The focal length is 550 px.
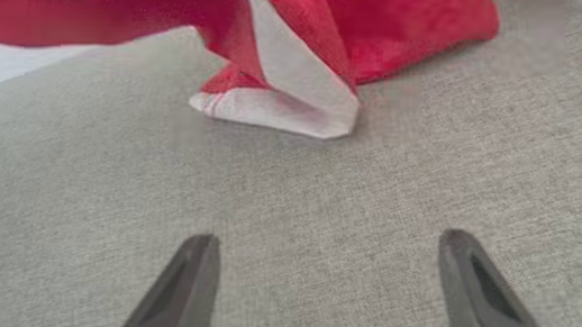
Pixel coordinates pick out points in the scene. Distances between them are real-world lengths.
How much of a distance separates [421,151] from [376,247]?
0.044m

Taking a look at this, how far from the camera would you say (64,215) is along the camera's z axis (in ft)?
0.780

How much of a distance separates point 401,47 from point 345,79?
4.1cm

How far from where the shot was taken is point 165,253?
199 millimetres

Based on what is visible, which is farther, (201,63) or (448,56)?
(201,63)

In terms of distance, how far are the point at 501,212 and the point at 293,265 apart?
0.067m

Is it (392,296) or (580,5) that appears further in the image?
(580,5)

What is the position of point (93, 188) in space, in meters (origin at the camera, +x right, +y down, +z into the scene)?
(-0.083, 0.011, 0.247)

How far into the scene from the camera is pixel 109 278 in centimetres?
19.9

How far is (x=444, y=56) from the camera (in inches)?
9.29

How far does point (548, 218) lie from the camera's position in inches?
6.14

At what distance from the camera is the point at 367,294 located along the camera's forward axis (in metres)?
0.157

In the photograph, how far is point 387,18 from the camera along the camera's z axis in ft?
0.726

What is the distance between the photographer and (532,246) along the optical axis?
0.151 m

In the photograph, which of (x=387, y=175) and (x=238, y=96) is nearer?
(x=387, y=175)

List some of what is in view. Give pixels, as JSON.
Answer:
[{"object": "hanging hem", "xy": [282, 103]}]

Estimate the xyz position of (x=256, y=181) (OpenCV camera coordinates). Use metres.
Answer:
(-0.012, 0.007, 0.212)

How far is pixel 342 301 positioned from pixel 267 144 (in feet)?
0.286
